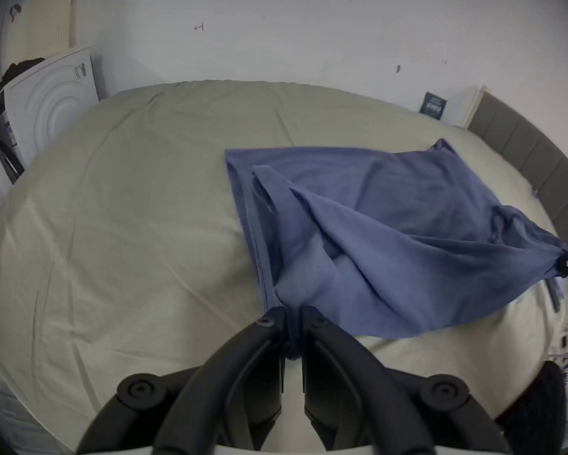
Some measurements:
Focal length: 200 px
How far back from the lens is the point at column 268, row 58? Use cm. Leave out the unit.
72.1

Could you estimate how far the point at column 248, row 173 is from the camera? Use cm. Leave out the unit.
26.5

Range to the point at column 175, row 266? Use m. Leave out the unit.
0.197

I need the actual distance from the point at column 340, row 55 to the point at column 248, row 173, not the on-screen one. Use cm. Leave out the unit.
89.9

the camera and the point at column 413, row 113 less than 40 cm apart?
No.

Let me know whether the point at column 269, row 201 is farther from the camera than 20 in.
No.

